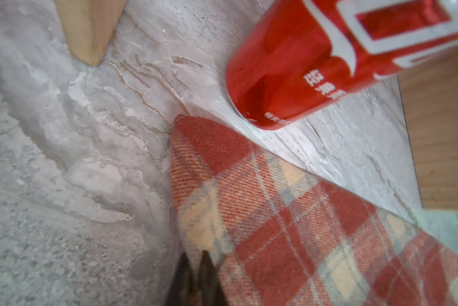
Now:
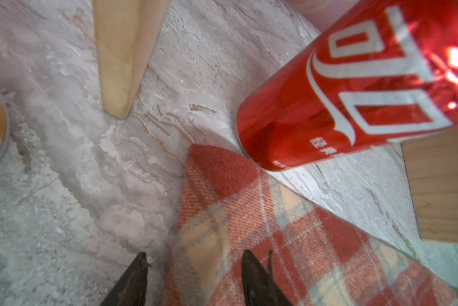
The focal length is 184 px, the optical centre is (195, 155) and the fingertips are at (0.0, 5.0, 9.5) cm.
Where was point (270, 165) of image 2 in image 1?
[261, 119]
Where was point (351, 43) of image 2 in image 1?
out of view
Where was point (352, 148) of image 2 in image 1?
[352, 80]
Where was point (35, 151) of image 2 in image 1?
out of view
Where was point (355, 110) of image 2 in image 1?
[356, 22]
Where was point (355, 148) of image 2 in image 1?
[355, 82]
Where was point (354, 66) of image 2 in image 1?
out of view
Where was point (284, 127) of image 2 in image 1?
[277, 77]
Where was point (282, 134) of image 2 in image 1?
[275, 83]
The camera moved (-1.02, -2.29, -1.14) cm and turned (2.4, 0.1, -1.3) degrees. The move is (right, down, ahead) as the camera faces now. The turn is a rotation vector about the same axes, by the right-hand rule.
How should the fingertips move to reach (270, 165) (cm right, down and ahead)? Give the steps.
Same point in image 1: (261, 119)
Lens distortion: small, but non-square pixels can throw off triangulation
Estimated depth ≈ 13.8 cm
Right of the camera = (x - centre x) * depth / focal length = (270 - 195) * 13.8 / 184 = 5.6 cm
Down from the camera = (y - centre y) * depth / focal length = (165 - 155) * 13.8 / 184 = 0.8 cm
From the fingertips = (right, down, depth) - fingertips = (5.6, 0.8, 13.8) - (0.0, 5.0, 9.5) = (5.6, -4.2, 4.3) cm
Is that point where the fingertips would close? no
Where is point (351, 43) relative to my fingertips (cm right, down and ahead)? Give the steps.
Same point in image 1: out of view, so can't triangulate
Estimated depth ≈ 7.7 cm
Right of the camera ≈ 6.5 cm
Down from the camera ≈ -4.4 cm
From the fingertips = (right, down, depth) - fingertips = (6.5, -4.4, 7.7) - (0.0, 5.0, 9.5) = (6.5, -9.4, -1.8) cm
Is that point where the fingertips would close? no
